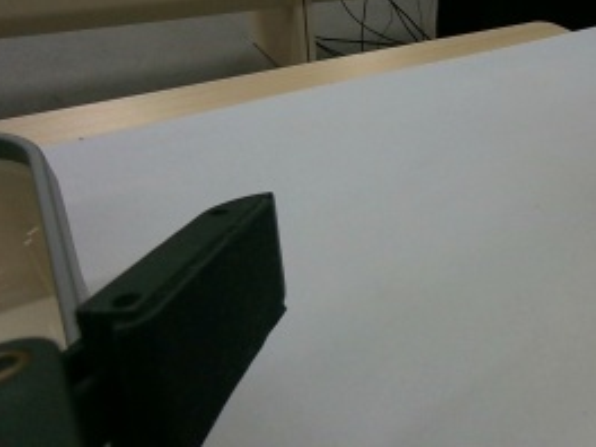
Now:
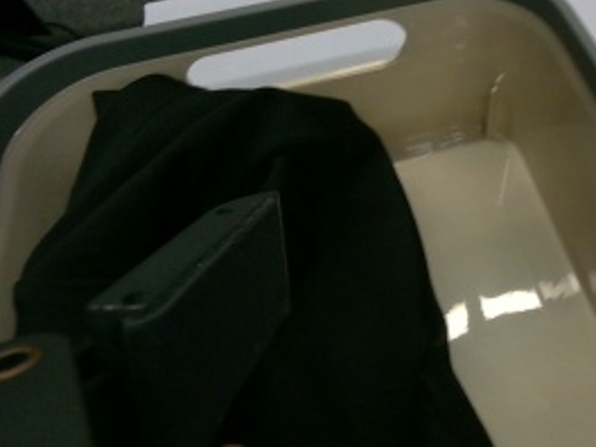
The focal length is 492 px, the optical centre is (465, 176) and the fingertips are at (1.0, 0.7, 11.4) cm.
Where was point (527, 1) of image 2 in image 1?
[12, 154]
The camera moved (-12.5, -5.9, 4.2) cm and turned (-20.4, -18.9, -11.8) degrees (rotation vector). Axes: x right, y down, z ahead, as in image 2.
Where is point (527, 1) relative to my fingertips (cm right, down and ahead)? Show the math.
In image 1: (12, 154)
Lens distortion: small
Corrected for the turn = (12, 154) rotated by (20.4, 18.9, 11.8) degrees = (248, -78)
Parallax in x = 248 - 527 = -279 px
Pixels from centre = 248 - 465 = -217 px
Depth = (focal length · move right - pixels from centre · move ahead) / parallax = (492 · (-12.5) - (-217) · 4.2) / (-279) = (-6150 - (-911.4)) / (-279) = -5238.6 / (-279) = 18.8 cm
Right of the camera = (x - centre x) · depth / focal length = (527 - 465) · 18.8 / 492 = 2.4 cm
Down from the camera = (y - centre y) · depth / focal length = (1 - 176) · 18.8 / 492 = -6.7 cm
Offset = (right, down, depth) - fingertips = (2.4, -6.7, 18.8) - (1.0, 0.7, 11.4) = (1.4, -7.4, 7.4) cm
Is that point where the fingertips would close? no
